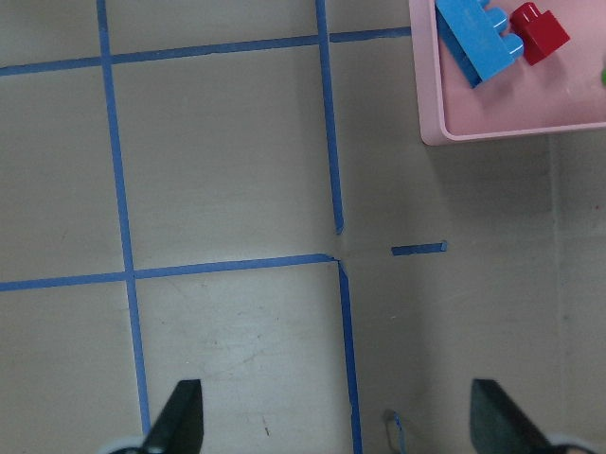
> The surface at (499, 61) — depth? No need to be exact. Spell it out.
Four hundred forty-three millimetres
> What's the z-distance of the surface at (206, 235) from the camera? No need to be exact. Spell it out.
Four hundred ninety-two millimetres
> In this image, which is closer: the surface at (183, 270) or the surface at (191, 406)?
The surface at (191, 406)
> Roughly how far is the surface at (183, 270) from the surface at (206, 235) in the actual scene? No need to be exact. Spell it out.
Forty-eight millimetres
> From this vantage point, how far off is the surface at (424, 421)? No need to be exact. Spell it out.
Four hundred ninety-eight millimetres
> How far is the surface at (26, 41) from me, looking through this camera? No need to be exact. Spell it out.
Four hundred eighty-four millimetres
